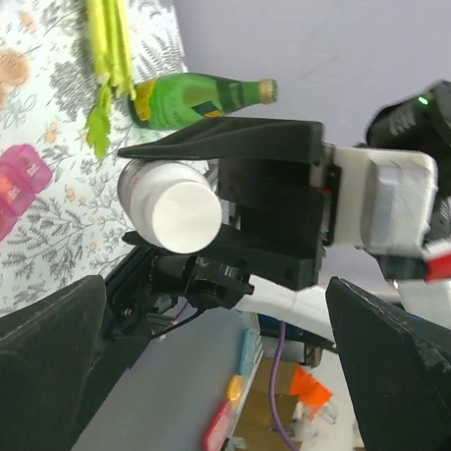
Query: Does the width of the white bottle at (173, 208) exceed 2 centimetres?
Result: yes
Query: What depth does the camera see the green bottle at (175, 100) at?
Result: About 46.4 centimetres from the camera.
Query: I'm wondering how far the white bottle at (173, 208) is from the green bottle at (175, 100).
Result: About 30.8 centimetres apart.
